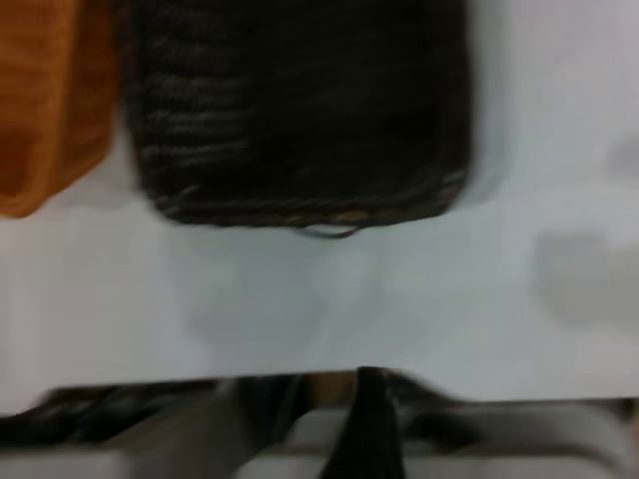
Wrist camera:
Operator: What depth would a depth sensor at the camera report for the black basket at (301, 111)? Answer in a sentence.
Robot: It's 417 millimetres away.
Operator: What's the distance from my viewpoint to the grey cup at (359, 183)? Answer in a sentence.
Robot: I can't tell, because I don't see any grey cup.
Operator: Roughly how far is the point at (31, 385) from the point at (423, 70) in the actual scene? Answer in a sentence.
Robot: The distance is about 465 millimetres.
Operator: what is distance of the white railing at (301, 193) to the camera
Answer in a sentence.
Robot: I can't answer that: there isn't a white railing in the photo.
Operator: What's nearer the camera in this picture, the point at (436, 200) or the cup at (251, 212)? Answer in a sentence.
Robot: This photo doesn't show any cup.
